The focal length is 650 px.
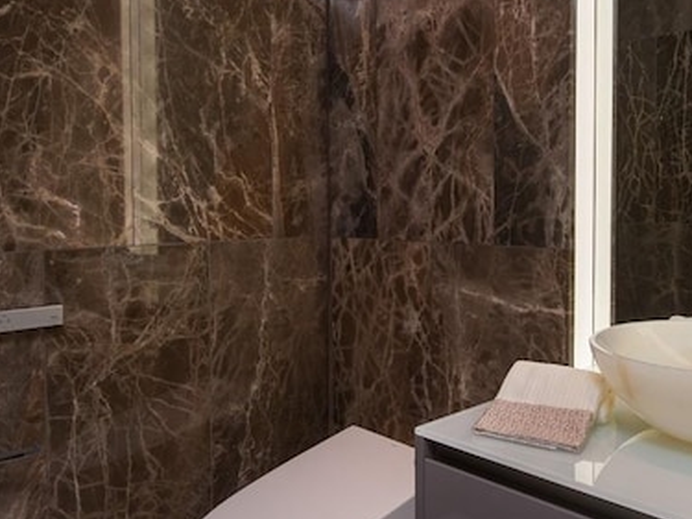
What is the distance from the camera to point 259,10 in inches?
69.0

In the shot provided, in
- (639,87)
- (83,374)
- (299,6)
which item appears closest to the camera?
(639,87)

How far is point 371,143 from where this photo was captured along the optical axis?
1.80 m

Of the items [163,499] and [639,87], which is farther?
[163,499]

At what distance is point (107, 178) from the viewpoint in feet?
4.99

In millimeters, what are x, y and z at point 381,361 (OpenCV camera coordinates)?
(100, 280, 1788)

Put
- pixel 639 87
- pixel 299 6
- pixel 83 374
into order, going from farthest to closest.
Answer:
pixel 299 6 → pixel 83 374 → pixel 639 87

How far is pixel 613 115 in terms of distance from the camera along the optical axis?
1320 mm

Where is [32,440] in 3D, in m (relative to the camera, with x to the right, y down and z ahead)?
(-0.66, 0.39, 1.46)

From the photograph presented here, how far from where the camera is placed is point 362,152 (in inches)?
72.0

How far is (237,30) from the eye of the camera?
5.62 ft

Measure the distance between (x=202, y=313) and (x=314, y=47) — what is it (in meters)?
0.83

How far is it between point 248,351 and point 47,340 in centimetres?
50

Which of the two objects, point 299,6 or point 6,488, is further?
point 299,6

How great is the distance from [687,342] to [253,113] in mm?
1210

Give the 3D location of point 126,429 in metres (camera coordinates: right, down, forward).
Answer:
(-0.51, 0.40, 1.58)

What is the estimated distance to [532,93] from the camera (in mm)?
1377

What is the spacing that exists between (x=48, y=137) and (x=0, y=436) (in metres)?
0.63

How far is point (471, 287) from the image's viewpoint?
1526 millimetres

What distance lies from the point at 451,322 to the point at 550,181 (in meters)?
0.43

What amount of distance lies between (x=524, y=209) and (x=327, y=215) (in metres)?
0.70

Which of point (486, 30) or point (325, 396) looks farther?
point (325, 396)

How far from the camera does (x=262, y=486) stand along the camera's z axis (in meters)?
1.51
